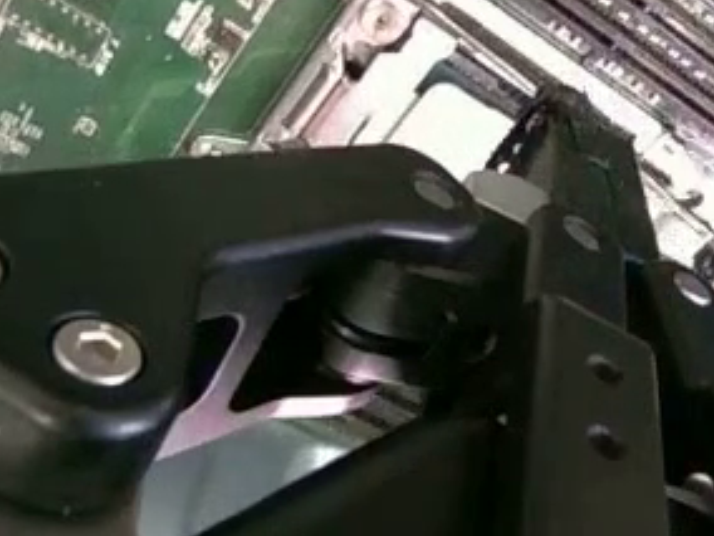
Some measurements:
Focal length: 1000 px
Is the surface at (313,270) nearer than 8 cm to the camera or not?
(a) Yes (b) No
b
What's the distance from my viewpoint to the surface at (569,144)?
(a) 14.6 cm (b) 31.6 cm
a
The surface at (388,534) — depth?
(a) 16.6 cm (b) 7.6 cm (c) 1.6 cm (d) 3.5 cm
b
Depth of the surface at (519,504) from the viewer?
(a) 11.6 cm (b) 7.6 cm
b
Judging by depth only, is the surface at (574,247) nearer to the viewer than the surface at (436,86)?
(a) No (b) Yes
b
